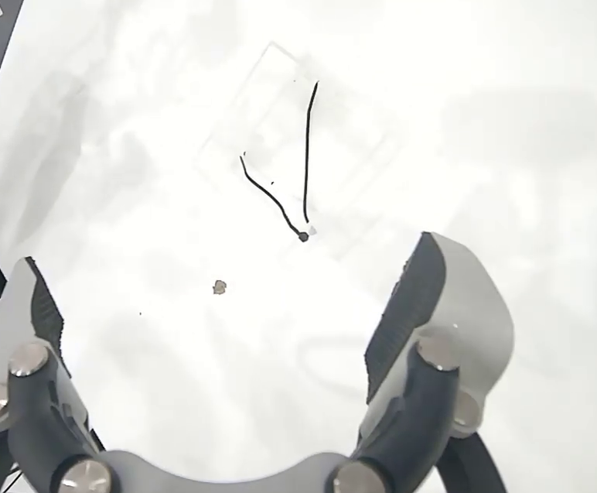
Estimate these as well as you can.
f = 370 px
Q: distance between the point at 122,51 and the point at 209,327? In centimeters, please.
25.7 centimeters
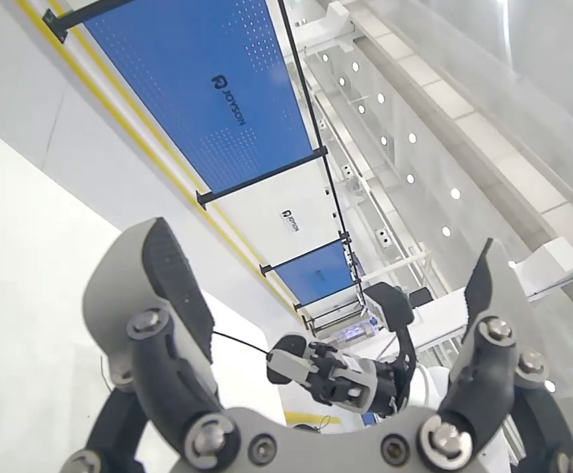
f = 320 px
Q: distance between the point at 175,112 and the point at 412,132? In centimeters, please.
497.2 centimeters
